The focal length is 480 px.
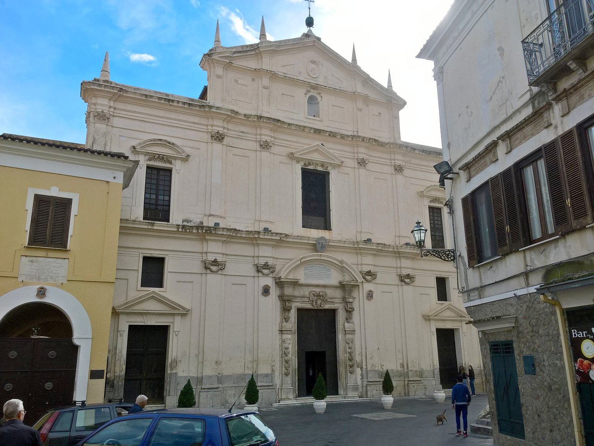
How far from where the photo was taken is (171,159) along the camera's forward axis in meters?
21.3

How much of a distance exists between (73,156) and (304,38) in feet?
48.9

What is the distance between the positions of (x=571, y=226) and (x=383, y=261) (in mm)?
15987

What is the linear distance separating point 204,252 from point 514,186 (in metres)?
13.6

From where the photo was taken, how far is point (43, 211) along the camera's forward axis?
14750 millimetres

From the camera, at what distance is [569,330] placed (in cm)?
866

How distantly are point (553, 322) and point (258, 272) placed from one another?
1412 cm

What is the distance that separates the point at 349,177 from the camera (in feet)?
82.3

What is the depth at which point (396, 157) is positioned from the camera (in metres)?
26.3

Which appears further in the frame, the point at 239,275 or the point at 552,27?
the point at 239,275

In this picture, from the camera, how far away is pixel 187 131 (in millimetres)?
22000

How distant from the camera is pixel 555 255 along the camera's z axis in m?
9.10

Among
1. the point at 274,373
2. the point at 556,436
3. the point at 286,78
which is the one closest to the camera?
the point at 556,436

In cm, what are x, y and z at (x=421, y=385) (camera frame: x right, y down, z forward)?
(598, 781, 2330)

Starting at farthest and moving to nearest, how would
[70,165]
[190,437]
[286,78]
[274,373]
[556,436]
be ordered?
[286,78] > [274,373] > [70,165] > [556,436] > [190,437]

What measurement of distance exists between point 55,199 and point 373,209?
49.9ft

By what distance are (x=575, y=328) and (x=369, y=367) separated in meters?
14.9

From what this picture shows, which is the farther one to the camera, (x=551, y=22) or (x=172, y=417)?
(x=551, y=22)

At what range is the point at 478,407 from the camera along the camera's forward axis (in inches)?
755

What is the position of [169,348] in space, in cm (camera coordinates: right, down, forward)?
(-506, 497, 1922)

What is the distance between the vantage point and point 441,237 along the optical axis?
2628cm

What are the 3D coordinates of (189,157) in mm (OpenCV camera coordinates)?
(-4807, -2938, 21656)

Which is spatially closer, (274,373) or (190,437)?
(190,437)
